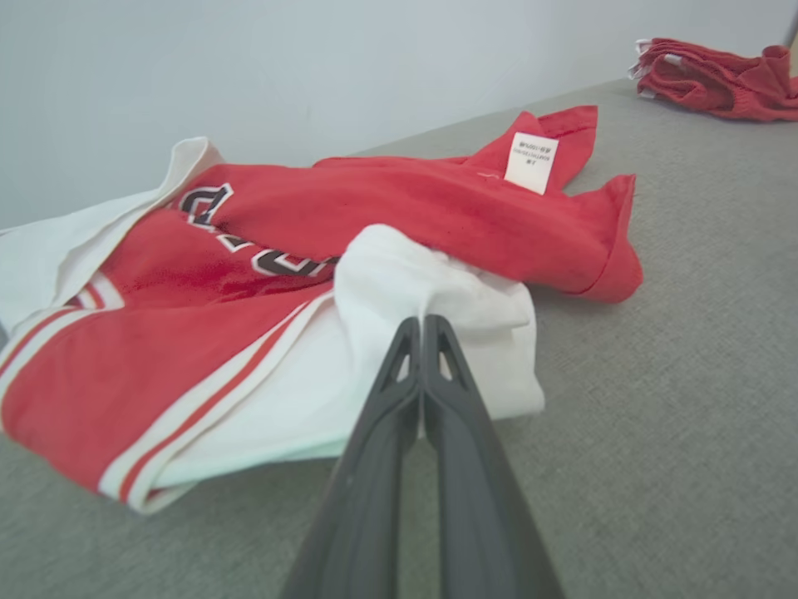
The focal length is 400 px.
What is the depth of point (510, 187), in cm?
22.4
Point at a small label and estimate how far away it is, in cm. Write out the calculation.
Position in the image: (534, 150)
Opposite edges: (509, 156), (551, 167)
Apparent size = sqrt((551 - 509)^2 + (167 - 156)^2) = 43 px
Physical size ≈ 2.5 cm
Distance = focal length * physical size / apparent size = 400 * 2.5 / 43 = 23.3 cm
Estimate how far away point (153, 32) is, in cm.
36.1
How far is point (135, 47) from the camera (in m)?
0.36
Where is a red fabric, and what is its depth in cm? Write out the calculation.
Position in the image: (729, 86)
Opposite edges: (732, 118), (736, 55)
Apparent size = sqrt((736 - 732)^2 + (118 - 55)^2) = 63 px
Physical size ≈ 5.5 cm
Distance = focal length * physical size / apparent size = 400 * 5.5 / 63 = 34.9 cm
